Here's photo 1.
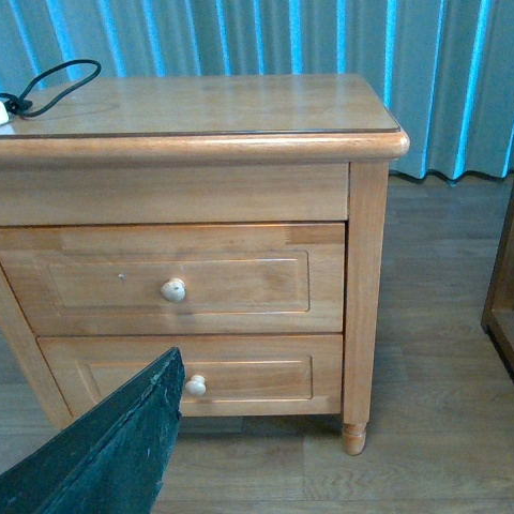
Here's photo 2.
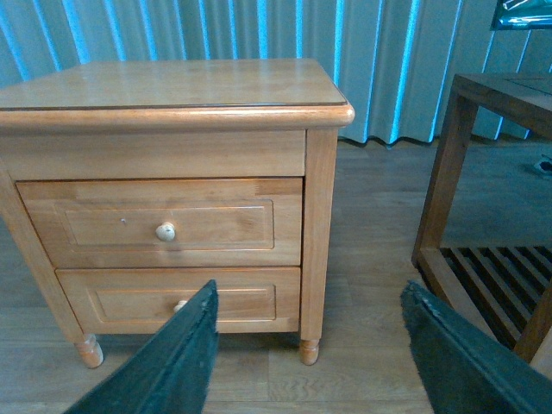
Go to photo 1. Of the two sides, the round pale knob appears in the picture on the left.
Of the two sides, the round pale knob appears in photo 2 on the left.
